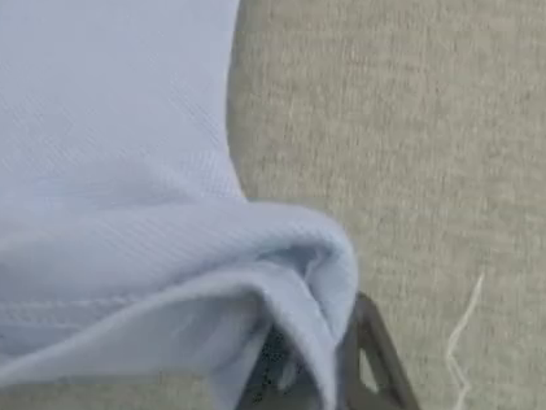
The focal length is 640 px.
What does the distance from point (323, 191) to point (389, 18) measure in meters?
0.055

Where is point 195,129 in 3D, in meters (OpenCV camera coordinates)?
(-0.018, -0.018, 0.152)

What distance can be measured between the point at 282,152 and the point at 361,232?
1.12 inches

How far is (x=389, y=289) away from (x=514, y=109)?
6.0 cm

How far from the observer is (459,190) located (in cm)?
15.5

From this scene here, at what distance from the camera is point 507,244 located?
15.0 cm

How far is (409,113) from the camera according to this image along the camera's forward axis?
0.163m

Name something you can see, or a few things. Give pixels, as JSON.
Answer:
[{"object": "loose white thread", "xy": [462, 365]}]

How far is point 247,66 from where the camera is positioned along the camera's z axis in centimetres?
16.9

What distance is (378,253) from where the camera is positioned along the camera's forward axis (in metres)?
0.149

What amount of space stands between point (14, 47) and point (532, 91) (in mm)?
131

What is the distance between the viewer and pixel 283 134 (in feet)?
0.529

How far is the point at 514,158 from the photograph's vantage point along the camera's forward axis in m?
0.159

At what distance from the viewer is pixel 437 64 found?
6.66 inches

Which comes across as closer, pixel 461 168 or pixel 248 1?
pixel 461 168

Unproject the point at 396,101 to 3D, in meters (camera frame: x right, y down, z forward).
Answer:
(0.032, -0.026, 0.165)
